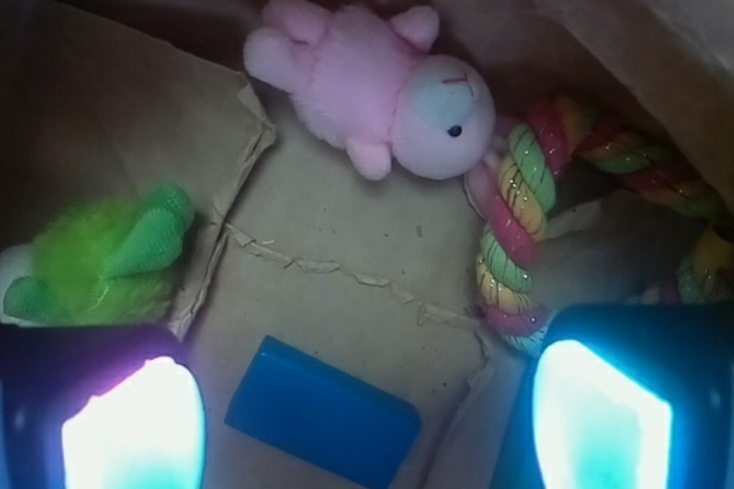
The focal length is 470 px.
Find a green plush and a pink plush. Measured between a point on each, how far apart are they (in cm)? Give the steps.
Green plush: pixel (101, 267), depth ≈ 12.7 cm
Pink plush: pixel (359, 74), depth ≈ 13.8 cm
Offset in the image plane ≈ 9.1 cm
Depth offset = 13.8 - 12.7 = 1.1 cm
Total distance = √(offset in the image plane² + depth offset²) = √(9.1² + 1.1²) = 9.2 cm
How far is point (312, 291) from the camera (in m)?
0.17
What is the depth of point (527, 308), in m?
0.15
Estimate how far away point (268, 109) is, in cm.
17.0
